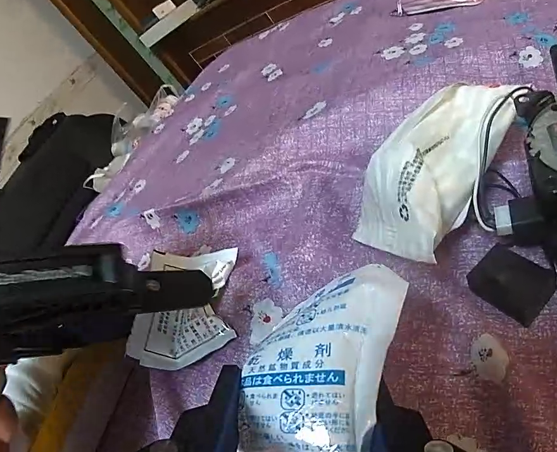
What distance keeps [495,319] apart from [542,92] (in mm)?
93

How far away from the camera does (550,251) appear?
129 mm

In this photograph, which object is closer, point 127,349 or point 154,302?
point 154,302

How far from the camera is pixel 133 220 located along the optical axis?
343 mm

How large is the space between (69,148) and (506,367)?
1.480m

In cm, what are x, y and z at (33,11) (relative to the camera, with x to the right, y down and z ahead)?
(-112.8, -103.5, 134.9)

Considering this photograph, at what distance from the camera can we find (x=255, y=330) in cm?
19.6

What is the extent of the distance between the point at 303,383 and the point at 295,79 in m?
0.369

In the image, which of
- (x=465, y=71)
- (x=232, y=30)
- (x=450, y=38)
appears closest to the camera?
(x=465, y=71)

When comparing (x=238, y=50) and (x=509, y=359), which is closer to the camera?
(x=509, y=359)

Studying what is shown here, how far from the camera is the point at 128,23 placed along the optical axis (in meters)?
1.277

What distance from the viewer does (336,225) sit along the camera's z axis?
21.1 centimetres

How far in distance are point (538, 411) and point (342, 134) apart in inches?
7.99

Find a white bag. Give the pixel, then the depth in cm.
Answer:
(426, 183), 13.9 cm

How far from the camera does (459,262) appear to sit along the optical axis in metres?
0.157

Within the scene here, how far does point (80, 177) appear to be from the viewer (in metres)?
1.262

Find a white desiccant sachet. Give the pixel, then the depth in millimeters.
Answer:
(315, 391), 94 millimeters

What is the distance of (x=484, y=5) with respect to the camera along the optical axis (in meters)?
0.319

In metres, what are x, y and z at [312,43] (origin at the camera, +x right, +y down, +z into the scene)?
(0.041, -0.238, 0.466)
